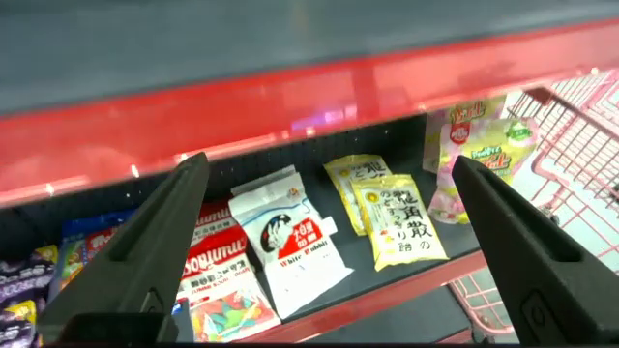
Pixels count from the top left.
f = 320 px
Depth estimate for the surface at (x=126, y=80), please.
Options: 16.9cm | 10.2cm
16.9cm

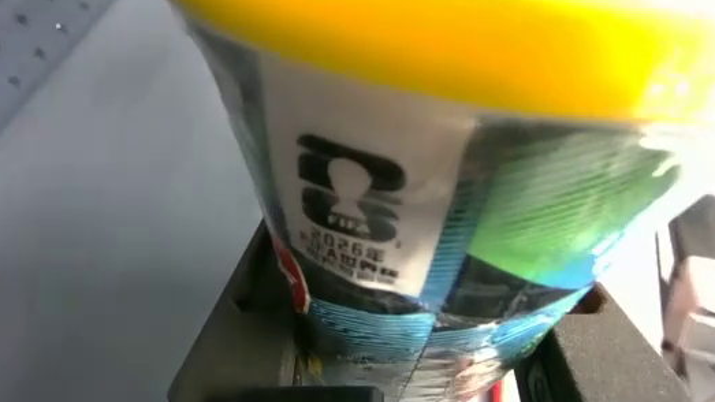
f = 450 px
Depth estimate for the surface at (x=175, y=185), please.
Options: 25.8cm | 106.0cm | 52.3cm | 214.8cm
25.8cm

